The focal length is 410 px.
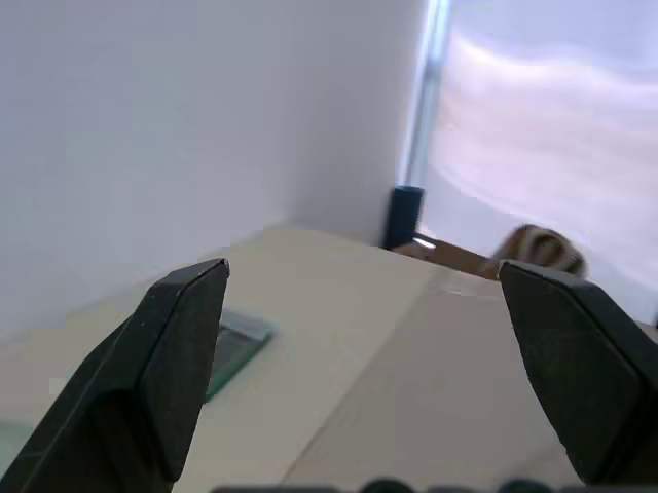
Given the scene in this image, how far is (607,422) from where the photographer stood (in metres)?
0.065

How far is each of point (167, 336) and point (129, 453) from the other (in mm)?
18

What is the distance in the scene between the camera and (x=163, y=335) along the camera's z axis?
0.066 meters

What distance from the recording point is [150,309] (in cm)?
7.1

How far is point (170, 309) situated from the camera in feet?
0.232

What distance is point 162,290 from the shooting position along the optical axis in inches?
3.01

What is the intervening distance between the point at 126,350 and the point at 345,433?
15.07 inches

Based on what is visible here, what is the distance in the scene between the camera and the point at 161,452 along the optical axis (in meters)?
0.066

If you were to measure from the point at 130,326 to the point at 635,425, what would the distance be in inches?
3.24

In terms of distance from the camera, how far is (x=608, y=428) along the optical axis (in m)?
0.065

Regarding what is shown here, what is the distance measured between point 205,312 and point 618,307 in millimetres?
79

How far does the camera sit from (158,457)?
6.7 centimetres

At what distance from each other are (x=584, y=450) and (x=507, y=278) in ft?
0.133

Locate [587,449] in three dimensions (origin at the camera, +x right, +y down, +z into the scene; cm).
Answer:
(4.5, 3.5, 7.0)

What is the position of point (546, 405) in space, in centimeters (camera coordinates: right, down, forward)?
(4.4, 3.2, 8.1)

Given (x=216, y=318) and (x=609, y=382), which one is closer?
(x=609, y=382)

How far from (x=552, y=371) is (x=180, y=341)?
7.1 cm

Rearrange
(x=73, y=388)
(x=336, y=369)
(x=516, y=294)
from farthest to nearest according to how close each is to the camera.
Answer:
(x=336, y=369) > (x=516, y=294) > (x=73, y=388)

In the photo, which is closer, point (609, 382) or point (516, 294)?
point (609, 382)

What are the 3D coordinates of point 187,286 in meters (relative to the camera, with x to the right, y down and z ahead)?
(-0.027, 0.007, 0.078)

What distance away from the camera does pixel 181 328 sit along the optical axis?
0.239 ft

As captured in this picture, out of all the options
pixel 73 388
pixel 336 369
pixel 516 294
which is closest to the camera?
pixel 73 388
